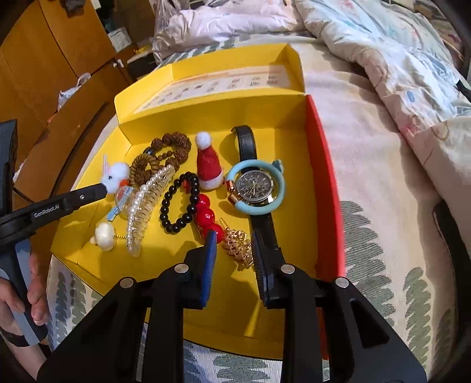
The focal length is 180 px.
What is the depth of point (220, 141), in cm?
24.6
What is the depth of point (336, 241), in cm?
9.2
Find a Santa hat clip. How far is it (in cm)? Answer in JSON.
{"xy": [207, 165], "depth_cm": 16.8}
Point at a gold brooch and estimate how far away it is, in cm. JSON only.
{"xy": [240, 247], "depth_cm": 14.9}
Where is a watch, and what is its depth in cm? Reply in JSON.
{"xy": [256, 188], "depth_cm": 17.5}
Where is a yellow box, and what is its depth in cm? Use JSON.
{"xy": [294, 123], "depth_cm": 22.7}
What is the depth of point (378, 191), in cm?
15.7
